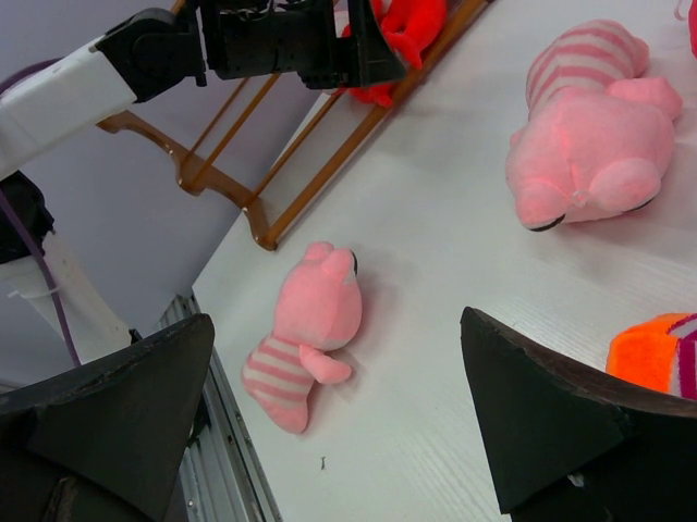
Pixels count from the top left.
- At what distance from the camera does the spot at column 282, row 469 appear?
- 45.3 cm.
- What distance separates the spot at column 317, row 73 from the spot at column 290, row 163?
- 35.8 cm.
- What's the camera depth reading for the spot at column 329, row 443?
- 42.4 cm.
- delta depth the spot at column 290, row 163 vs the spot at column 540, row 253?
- 45.0 cm.
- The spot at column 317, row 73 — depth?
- 45.7 cm.
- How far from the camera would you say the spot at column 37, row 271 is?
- 45.3 cm.
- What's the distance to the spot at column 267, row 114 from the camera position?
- 84.7 cm.
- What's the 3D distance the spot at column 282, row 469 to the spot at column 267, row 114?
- 65.3 cm.
